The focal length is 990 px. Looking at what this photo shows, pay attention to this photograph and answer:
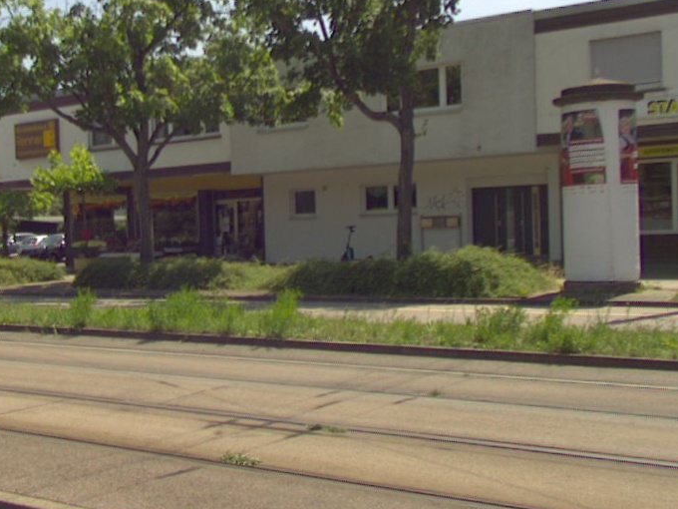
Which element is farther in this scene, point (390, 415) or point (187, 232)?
point (187, 232)

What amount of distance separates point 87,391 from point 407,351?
12.8ft

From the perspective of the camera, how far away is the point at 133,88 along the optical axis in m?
29.1

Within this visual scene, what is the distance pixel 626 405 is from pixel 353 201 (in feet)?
82.7

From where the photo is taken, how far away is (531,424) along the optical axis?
7844mm

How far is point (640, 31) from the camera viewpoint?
2767 cm

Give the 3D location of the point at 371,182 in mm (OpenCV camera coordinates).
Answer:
(930, -2298, 33394)

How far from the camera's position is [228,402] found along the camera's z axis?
344 inches

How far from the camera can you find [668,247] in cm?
2948

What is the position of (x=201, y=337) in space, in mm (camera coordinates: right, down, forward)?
(-1803, 1061, 13007)

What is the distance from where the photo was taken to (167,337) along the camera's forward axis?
13.3 meters

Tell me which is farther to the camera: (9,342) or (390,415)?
(9,342)

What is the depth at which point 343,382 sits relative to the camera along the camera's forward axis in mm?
9955

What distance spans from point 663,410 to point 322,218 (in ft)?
85.8

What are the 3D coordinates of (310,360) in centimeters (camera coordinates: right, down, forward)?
(-35, 117, 1151)

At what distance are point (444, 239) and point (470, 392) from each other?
2315cm

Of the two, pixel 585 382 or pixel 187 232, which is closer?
pixel 585 382

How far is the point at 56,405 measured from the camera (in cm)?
850

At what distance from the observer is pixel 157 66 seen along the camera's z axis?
28.2 metres

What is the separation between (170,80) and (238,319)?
1217 centimetres

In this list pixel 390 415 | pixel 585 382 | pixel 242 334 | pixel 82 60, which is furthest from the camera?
pixel 82 60

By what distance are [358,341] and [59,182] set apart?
925 inches

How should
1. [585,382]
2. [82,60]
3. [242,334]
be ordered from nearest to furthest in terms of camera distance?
1. [585,382]
2. [242,334]
3. [82,60]
